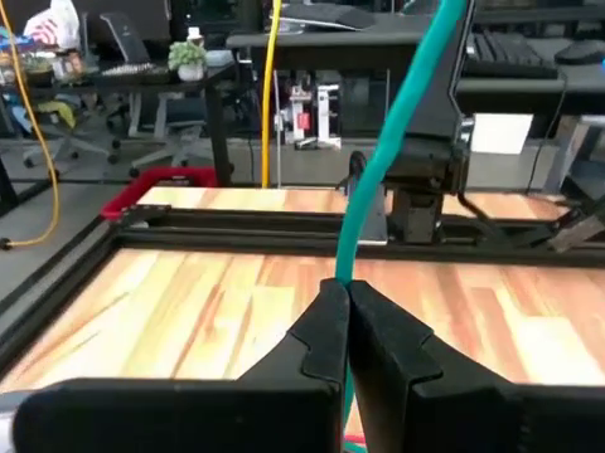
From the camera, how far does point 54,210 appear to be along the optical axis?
7.605ft

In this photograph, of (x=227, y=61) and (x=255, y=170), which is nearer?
(x=227, y=61)

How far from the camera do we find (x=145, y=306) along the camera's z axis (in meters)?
0.416

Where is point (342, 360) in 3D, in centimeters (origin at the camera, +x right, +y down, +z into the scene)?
(0.6, 2.1, 6.5)

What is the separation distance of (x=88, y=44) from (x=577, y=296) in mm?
3394

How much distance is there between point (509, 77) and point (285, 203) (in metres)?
0.486

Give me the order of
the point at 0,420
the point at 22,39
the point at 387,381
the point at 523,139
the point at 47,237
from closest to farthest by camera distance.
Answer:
the point at 387,381, the point at 0,420, the point at 22,39, the point at 47,237, the point at 523,139

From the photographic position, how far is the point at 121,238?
510 mm

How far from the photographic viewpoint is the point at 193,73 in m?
1.657

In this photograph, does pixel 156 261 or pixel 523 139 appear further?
pixel 523 139

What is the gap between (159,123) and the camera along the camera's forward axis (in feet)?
8.502

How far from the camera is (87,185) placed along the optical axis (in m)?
2.756

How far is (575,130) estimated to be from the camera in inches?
51.75

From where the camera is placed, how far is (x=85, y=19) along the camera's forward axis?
9.395ft

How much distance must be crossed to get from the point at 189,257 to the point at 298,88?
2.913m

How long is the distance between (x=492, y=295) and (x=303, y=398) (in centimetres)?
43.1

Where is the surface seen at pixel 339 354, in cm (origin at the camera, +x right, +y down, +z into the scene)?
(0.6, 2.1, 6.6)
